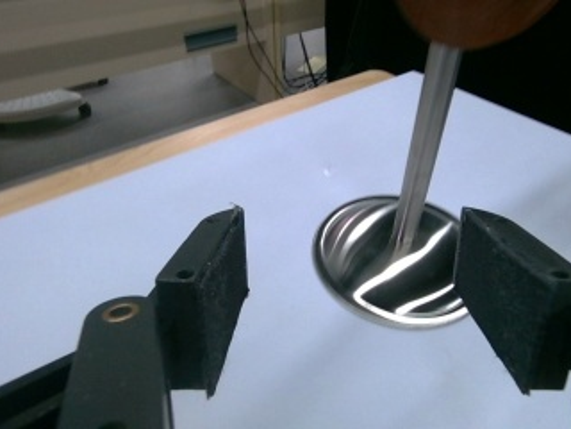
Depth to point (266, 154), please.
That's 44.2 cm.

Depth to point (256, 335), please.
That's 27.3 cm.

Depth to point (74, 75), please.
That's 127.9 cm.

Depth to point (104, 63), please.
That's 130.4 cm.

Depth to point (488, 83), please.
That's 105.1 cm.

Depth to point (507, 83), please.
That's 100.6 cm.

